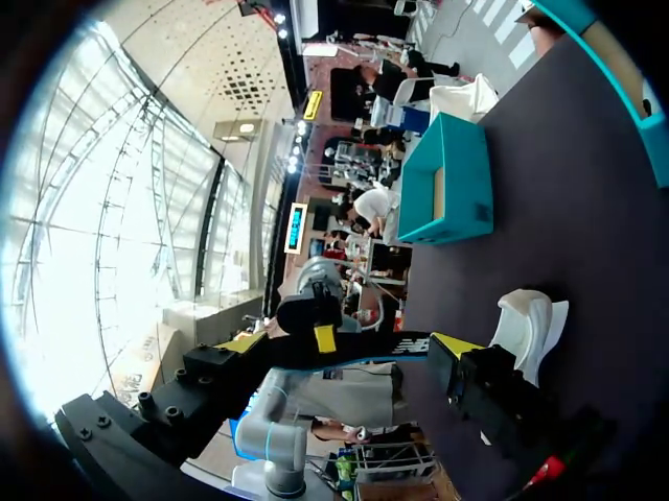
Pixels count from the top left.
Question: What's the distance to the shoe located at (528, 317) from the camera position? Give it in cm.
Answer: approx. 20.6 cm

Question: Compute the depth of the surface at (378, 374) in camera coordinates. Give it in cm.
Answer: approx. 100.9 cm

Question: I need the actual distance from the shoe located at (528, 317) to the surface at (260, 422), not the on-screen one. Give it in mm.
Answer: approx. 625 mm

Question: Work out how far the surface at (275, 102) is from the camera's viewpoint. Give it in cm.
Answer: approx. 521.0 cm

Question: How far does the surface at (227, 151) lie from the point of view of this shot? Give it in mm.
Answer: approx. 5590 mm

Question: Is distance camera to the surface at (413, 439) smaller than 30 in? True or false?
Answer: false

